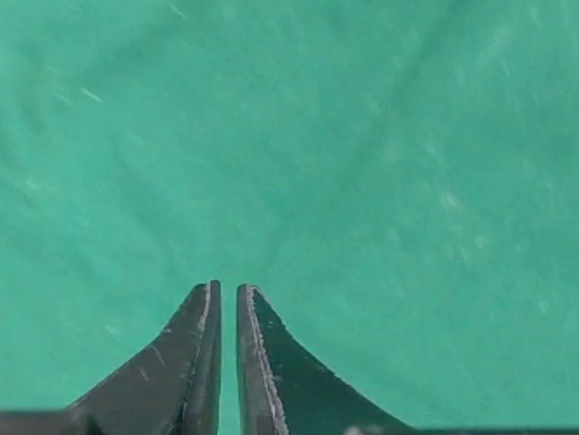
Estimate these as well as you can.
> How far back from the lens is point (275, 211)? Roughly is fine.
28 cm
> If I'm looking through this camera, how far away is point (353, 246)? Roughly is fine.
28 cm
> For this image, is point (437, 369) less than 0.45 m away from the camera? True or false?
true
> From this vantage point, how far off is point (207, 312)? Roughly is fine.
12 cm
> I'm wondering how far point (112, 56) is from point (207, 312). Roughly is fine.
17 cm
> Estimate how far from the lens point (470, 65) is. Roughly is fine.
24 cm
